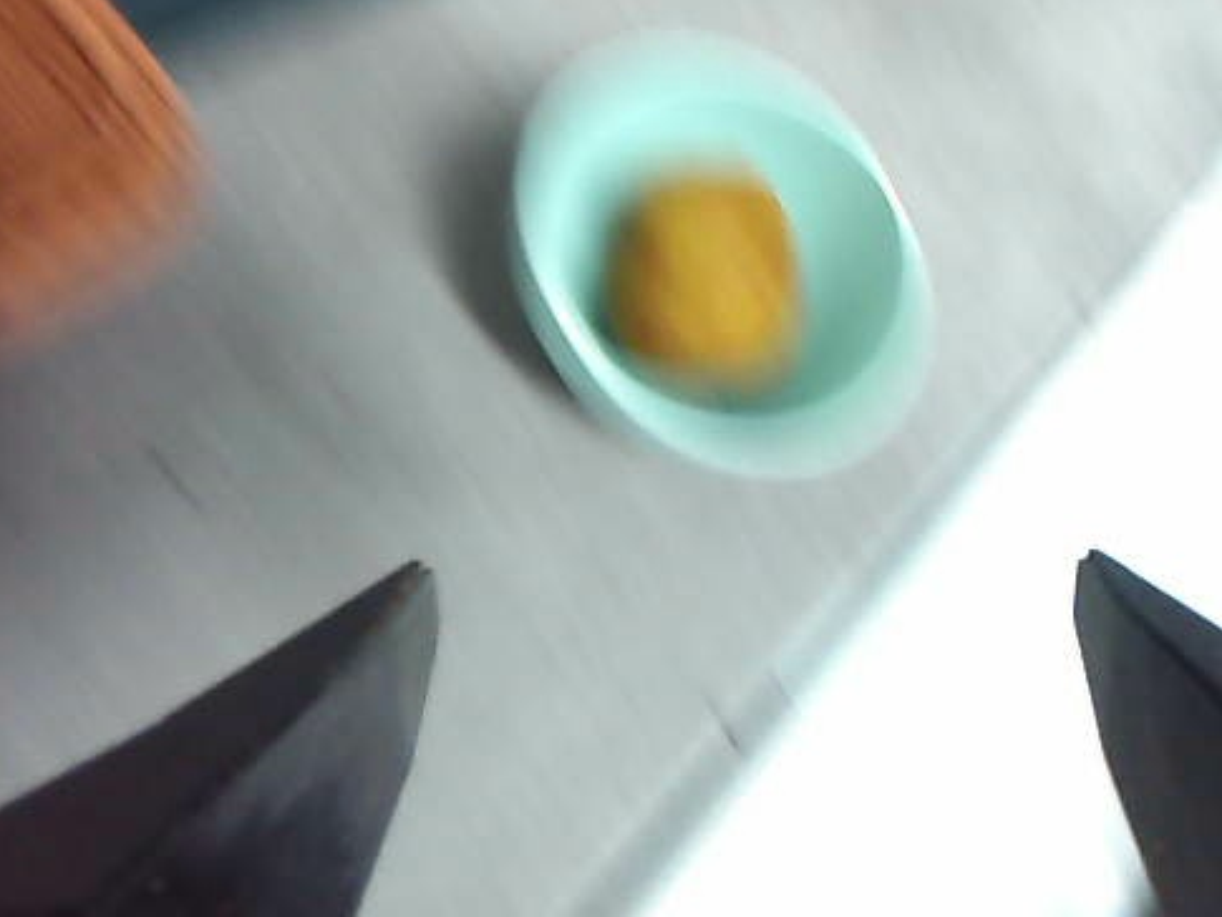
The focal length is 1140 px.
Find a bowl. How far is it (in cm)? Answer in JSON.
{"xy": [658, 104], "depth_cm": 35.4}
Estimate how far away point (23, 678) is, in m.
0.25
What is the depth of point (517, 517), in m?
0.32
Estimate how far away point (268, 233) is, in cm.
31.2
